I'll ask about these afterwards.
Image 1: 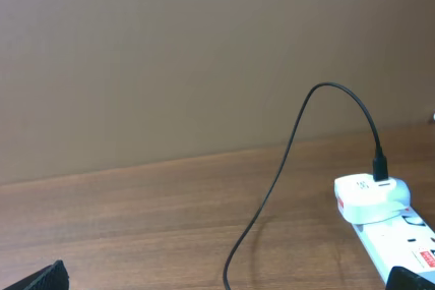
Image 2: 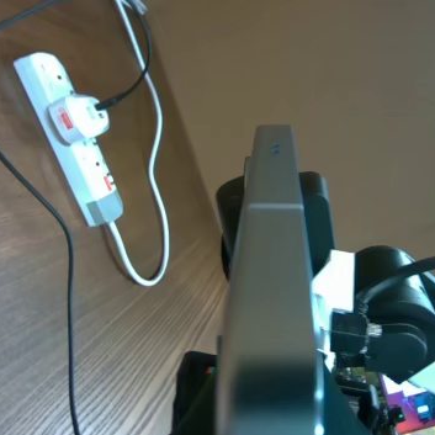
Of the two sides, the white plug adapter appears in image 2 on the left.
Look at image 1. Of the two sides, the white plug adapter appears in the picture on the right.
